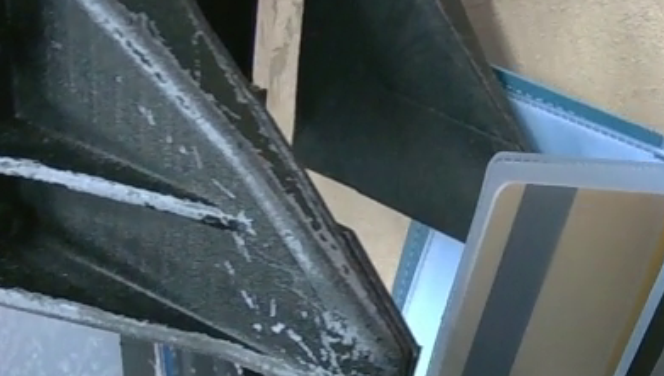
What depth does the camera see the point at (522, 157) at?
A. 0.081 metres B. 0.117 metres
B
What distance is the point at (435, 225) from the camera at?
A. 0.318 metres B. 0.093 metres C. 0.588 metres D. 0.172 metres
D
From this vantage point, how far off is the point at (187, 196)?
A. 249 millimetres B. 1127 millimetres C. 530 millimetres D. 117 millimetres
D
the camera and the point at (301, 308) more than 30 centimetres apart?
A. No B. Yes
A
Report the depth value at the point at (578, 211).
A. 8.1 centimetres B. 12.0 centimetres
B
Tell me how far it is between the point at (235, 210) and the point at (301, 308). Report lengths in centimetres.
1.8 centimetres.
